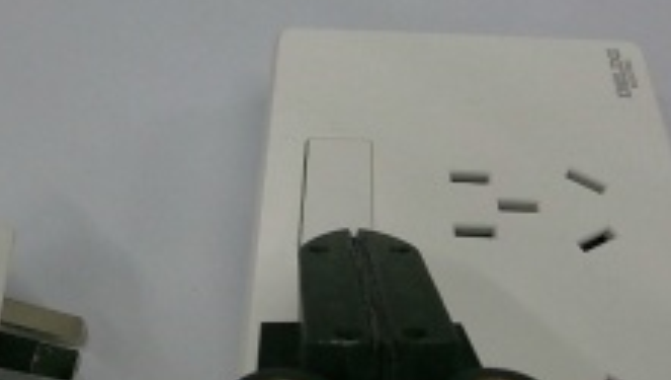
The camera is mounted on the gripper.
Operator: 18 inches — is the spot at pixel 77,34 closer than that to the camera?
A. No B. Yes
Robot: B
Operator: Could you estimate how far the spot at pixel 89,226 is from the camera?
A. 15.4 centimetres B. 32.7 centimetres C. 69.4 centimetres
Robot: A
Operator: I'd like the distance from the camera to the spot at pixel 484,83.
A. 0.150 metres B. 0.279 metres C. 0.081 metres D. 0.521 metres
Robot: A
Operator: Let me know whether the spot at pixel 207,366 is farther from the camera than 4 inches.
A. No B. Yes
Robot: B
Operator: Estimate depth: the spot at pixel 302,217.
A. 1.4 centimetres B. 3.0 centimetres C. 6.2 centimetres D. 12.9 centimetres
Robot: D
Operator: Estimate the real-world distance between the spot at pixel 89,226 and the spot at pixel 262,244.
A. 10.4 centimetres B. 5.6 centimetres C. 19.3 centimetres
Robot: B
